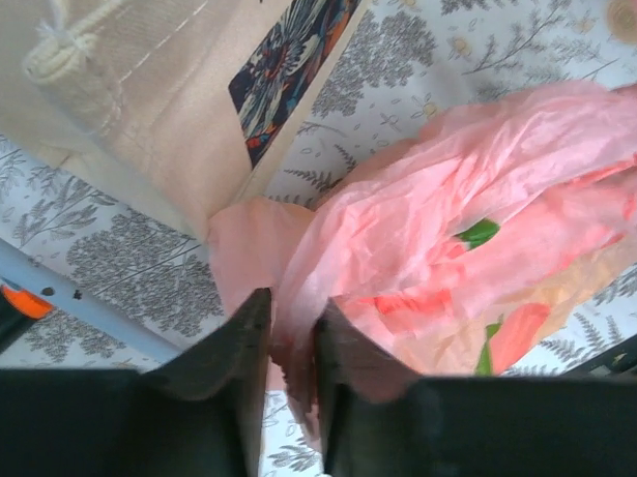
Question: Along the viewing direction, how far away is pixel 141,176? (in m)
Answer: 0.126 m

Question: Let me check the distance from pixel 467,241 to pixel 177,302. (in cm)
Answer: 21.6 cm

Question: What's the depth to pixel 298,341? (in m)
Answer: 0.125 m

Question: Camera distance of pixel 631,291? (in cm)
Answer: 36.5 cm

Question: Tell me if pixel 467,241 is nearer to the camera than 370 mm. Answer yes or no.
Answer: Yes

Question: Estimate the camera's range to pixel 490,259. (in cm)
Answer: 18.3 cm

